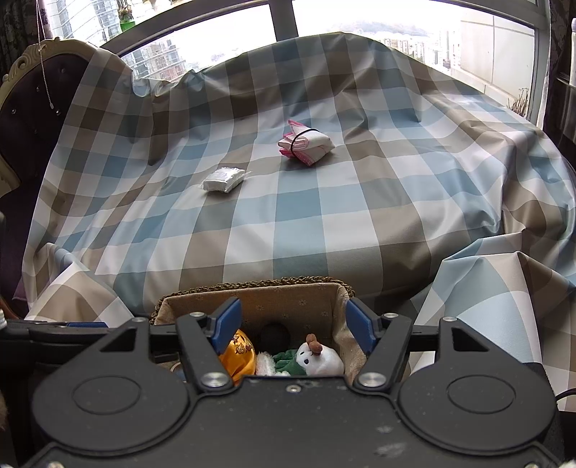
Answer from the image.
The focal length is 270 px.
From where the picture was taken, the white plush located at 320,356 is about 24.4 cm away.
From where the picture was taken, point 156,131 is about 60.8 cm away.
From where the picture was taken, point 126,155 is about 60.8 cm away.
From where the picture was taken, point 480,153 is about 37.4 cm away.
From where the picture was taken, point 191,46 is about 74.3 cm away.
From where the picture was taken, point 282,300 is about 29.4 cm away.
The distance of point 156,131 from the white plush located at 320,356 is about 66.7 cm.
